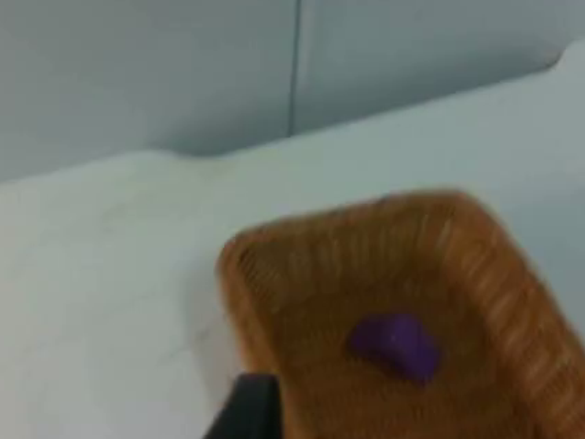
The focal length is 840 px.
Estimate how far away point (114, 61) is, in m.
0.640
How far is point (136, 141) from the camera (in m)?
0.709
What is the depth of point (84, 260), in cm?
62.8
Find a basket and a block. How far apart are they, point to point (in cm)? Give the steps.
Basket: pixel (253, 266), depth ~ 57.1 cm
Block: pixel (397, 344), depth ~ 54.9 cm
Difference across the image ~ 10.6 cm
Depth difference = 57.1 - 54.9 = 2.2 cm
Straight-line distance = sqrt(difference across the image**2 + depth difference**2) = sqrt(10.6**2 + 2.2**2) = 10.8 cm
